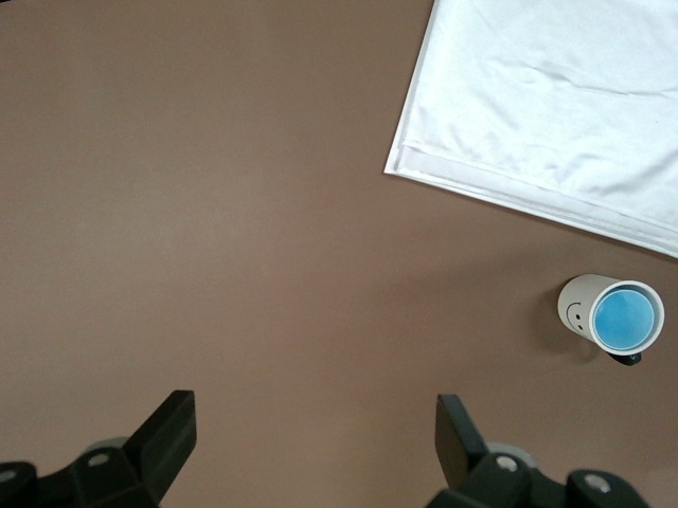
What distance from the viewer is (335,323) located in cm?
59.1

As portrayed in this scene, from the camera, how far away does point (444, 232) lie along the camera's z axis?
1.900 feet

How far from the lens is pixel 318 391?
601 mm

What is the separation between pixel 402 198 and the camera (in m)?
0.574

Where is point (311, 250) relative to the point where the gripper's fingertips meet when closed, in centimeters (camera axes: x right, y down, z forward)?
(-3.2, -7.4, 41.5)

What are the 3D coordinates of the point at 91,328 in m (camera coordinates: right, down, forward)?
(-0.361, 0.101, 0.587)

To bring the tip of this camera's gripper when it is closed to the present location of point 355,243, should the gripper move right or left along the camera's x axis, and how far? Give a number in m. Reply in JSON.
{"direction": "right", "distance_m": 0.029}

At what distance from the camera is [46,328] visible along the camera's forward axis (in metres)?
0.586

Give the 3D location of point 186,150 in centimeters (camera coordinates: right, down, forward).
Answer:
(-21.4, -14.8, 56.3)

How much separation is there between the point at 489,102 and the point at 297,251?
1.101 feet

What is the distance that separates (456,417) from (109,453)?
0.330 ft

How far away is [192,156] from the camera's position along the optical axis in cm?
56.4

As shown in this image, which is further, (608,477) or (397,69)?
(397,69)

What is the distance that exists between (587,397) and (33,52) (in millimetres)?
920

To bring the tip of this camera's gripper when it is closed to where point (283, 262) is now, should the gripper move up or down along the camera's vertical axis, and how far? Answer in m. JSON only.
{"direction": "up", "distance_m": 0.056}

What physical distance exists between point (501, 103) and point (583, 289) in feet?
0.906

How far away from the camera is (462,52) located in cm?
55.2

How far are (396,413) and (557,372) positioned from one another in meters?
0.246

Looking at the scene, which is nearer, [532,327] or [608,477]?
[608,477]

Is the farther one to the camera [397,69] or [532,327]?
[532,327]

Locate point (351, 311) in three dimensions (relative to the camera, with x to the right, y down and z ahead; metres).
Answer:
(0.013, 0.076, 0.590)

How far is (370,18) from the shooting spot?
54.8cm

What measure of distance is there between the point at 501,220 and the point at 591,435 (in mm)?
358

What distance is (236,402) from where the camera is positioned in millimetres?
601

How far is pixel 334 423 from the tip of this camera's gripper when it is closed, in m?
0.479
